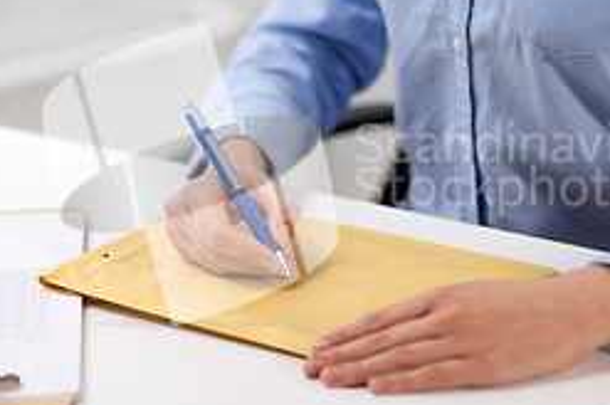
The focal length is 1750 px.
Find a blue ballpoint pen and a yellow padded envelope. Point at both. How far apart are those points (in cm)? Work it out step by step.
Blue ballpoint pen: at (233, 183), depth: about 99.2 cm
Yellow padded envelope: at (295, 304), depth: about 92.8 cm
Difference in the image plane: about 7.2 cm
Depth difference = 99.2 - 92.8 = 6.4 cm
Straight-line distance = sqrt(difference in the image plane^2 + depth difference^2) = sqrt(7.2^2 + 6.4^2) = 9.6 cm
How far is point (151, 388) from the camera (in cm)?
87.9
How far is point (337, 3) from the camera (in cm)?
121.5
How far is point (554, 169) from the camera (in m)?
1.130
